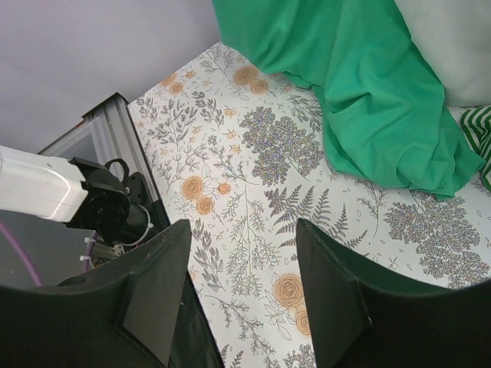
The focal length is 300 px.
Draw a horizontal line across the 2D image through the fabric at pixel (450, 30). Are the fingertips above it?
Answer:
No.
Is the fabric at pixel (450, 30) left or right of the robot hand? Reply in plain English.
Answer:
Measured against the claw, the fabric at pixel (450, 30) lies right.
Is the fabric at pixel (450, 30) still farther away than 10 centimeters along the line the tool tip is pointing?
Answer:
Yes
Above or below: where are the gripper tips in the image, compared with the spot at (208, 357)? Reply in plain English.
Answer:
The gripper tips appear above the spot at (208, 357) in the image.
